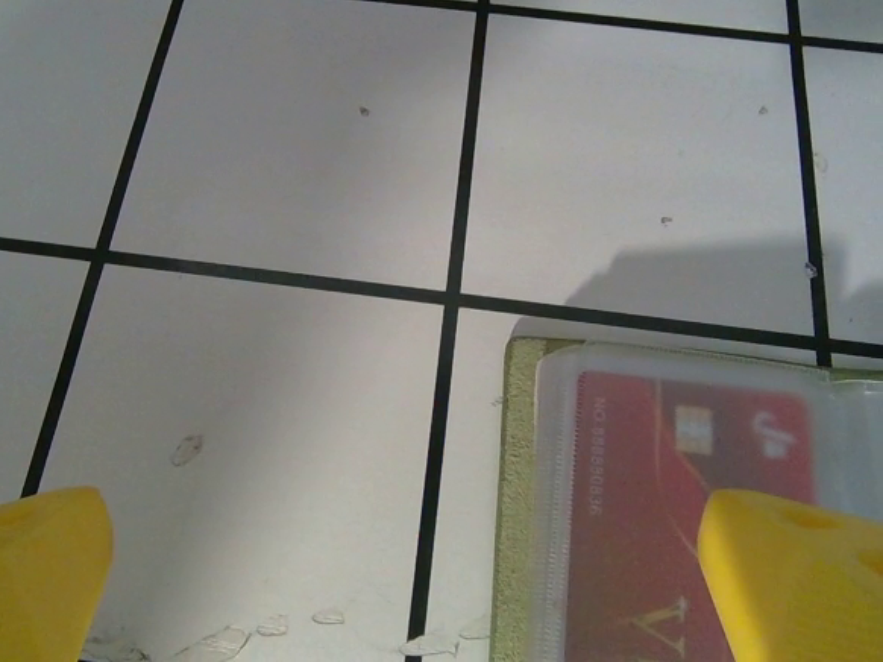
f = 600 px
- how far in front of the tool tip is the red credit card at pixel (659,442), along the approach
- 1.7 inches
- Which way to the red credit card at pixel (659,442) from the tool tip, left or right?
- right
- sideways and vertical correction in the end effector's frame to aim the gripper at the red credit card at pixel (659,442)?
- right: 2.4 inches / down: 0.8 inches
